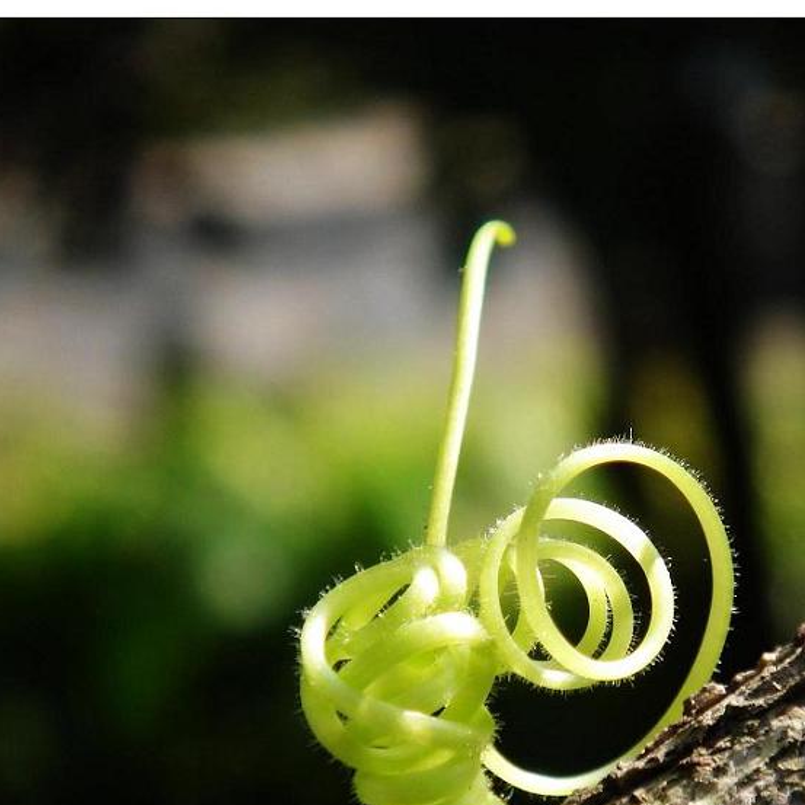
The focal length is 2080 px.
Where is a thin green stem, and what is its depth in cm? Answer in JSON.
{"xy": [463, 374], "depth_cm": 12.7}
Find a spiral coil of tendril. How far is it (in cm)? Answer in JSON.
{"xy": [463, 641], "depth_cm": 11.8}
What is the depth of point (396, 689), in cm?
11.9
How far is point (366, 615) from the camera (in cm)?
12.2
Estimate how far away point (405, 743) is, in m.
0.118
